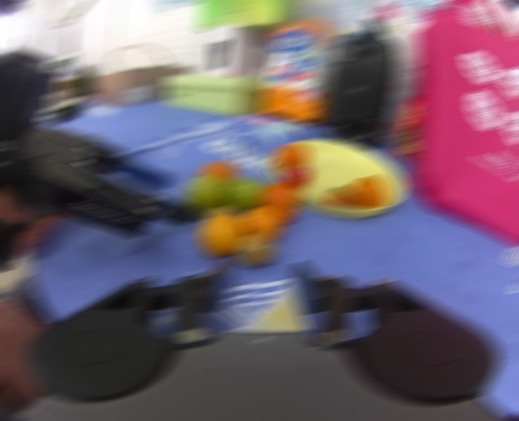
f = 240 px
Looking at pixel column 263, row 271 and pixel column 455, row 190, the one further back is pixel column 455, row 190.
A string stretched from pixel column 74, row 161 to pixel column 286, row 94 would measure 479 millimeters.
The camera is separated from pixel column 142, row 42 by 803 millimeters.
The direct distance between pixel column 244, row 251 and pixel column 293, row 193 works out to 82 millimeters.
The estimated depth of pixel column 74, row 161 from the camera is 136 millimeters.
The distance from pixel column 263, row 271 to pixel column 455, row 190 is 286 millimeters.
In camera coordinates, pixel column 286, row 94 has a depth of 510 millimeters.
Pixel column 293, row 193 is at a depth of 227 millimeters.
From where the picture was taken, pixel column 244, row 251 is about 174 millimeters away.
